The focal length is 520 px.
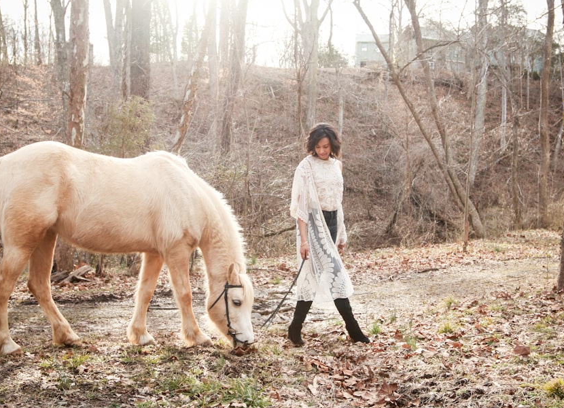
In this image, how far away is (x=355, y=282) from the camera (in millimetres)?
9661

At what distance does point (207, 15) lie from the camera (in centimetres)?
1134

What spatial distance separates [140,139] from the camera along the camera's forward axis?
30.5ft

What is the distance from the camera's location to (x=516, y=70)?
110ft

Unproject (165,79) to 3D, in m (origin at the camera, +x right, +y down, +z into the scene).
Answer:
(-6.81, -7.29, 30.13)

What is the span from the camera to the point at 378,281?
9.67 m

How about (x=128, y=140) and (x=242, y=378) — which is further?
(x=128, y=140)

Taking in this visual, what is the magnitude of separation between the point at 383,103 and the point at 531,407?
23.6 m

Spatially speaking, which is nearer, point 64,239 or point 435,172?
point 64,239

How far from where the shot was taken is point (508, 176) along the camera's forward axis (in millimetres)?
26155

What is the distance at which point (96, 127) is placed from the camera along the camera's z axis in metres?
10.7

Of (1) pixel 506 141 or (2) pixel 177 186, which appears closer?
(2) pixel 177 186

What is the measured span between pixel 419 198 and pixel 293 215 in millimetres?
16600

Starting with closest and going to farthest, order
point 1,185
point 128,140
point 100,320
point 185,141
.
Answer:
1. point 1,185
2. point 100,320
3. point 128,140
4. point 185,141

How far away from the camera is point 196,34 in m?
31.3

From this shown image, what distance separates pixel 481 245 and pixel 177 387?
12213 millimetres

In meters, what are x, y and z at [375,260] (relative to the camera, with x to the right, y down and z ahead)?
(2.20, 1.33, 12.27)

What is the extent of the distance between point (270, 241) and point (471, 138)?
19.7 feet

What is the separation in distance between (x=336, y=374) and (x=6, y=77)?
20.8 meters

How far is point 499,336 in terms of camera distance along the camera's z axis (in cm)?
522

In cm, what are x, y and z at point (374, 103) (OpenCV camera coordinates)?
(494, -538, 2774)

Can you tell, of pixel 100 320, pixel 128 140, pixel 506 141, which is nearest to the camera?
pixel 100 320

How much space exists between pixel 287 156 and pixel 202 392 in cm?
1716
